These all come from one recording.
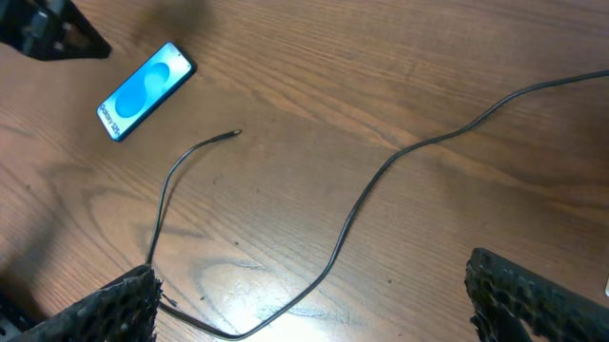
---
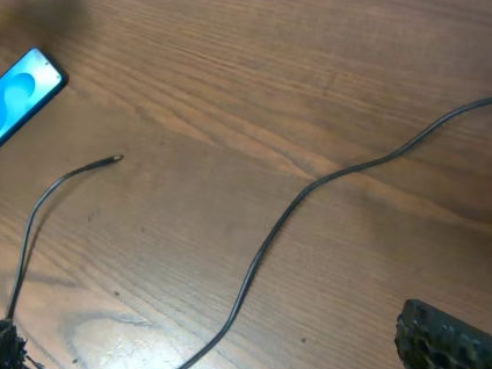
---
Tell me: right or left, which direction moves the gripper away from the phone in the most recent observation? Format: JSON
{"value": "right"}
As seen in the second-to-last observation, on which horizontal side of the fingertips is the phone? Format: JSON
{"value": "left"}
